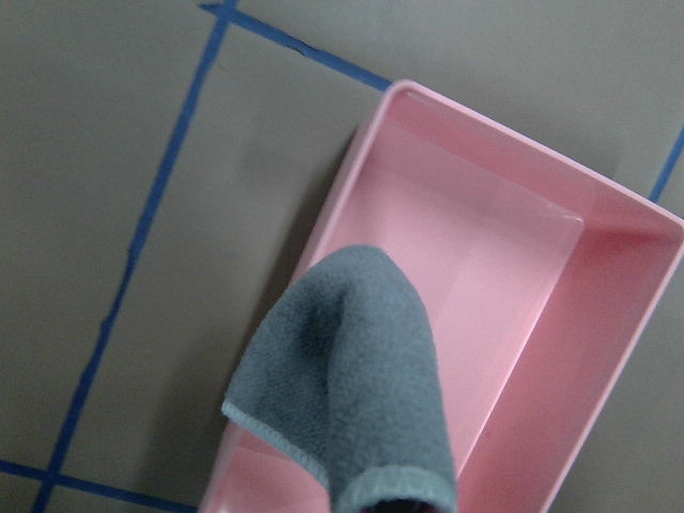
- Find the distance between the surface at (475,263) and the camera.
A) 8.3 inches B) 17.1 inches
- B
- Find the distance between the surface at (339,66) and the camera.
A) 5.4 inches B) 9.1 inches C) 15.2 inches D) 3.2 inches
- C
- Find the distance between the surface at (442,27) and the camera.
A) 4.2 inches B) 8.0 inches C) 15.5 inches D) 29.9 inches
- C
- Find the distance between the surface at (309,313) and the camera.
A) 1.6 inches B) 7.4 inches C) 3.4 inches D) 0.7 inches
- B
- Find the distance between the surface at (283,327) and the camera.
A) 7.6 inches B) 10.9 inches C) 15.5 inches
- A
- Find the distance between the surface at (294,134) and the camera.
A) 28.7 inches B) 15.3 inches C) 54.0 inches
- B
